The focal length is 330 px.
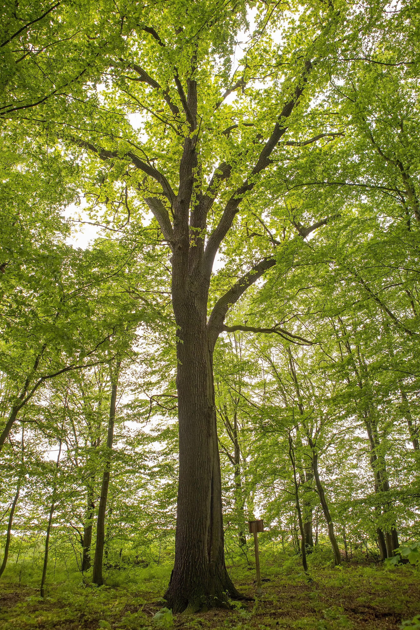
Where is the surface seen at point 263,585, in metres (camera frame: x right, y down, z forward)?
(1.01, 5.14, 6.33)

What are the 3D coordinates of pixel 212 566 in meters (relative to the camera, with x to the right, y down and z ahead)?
(0.04, 3.52, 4.65)

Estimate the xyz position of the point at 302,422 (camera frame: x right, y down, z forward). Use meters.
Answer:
(2.17, 2.53, 7.80)

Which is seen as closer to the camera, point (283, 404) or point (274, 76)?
point (274, 76)

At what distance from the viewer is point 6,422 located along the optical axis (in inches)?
237

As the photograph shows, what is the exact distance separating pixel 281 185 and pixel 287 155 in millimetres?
803

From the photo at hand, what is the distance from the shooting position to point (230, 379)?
10.1 metres

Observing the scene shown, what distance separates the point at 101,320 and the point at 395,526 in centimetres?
612

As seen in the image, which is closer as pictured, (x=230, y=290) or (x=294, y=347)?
(x=230, y=290)

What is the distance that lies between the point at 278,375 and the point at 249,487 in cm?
322

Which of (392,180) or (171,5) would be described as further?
(392,180)

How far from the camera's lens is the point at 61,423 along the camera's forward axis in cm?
687

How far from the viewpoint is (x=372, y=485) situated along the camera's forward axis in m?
10.1

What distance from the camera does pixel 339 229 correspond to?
5.82 metres

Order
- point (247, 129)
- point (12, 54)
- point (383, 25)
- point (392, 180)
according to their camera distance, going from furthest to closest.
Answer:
point (247, 129) > point (392, 180) > point (383, 25) > point (12, 54)

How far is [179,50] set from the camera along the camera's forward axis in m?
4.14

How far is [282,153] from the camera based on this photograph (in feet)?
17.3

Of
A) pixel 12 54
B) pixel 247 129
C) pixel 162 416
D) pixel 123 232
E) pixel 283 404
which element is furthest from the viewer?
pixel 283 404

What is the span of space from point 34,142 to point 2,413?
17.9 ft

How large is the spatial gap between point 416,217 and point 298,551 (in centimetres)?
1079

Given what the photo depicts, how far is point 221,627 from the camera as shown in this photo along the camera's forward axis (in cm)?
338

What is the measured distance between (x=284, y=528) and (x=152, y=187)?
33.3 feet

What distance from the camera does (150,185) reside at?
22.7 ft
